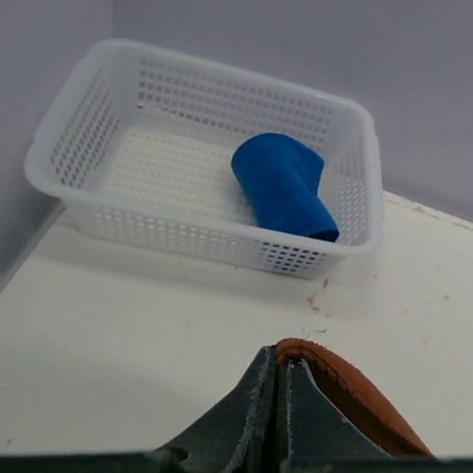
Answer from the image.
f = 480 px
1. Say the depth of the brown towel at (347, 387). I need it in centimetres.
Approx. 12.5 cm.
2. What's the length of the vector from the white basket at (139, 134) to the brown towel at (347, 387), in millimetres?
Approx. 592 mm.
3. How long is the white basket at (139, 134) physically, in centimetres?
Approx. 35.1 cm.
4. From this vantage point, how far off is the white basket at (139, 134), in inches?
Approx. 24.6 in.
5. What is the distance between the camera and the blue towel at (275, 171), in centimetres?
Approx. 55.2 cm.
